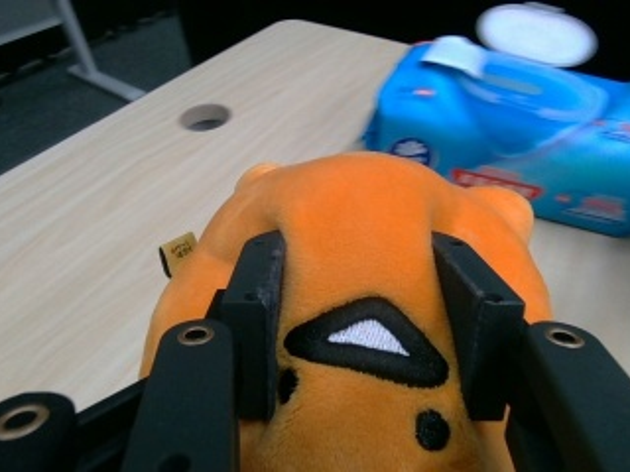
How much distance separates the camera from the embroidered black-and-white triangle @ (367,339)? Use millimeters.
Around 82 millimeters
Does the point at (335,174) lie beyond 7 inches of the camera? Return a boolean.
False
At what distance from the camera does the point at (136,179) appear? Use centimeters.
Around 35.1 centimeters
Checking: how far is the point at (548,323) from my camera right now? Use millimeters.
Around 73 millimeters
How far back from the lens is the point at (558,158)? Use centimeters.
Around 27.1 centimeters
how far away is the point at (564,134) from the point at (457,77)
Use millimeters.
Around 80 millimeters
